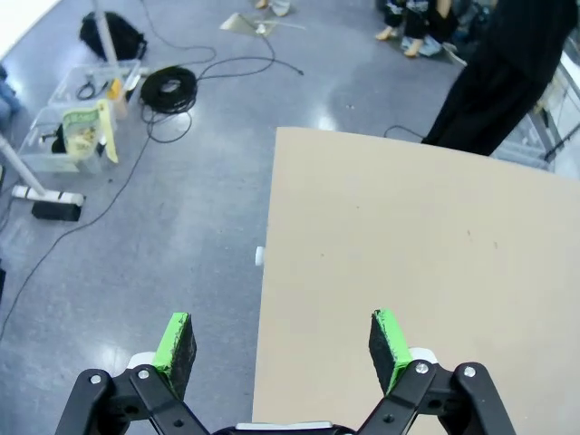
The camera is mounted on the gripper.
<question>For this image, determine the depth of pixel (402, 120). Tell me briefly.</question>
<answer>Around 5.8 feet.</answer>
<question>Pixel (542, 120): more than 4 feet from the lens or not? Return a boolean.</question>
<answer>true</answer>
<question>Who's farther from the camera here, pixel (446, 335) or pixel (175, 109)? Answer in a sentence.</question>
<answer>Pixel (175, 109), it's more distant.</answer>
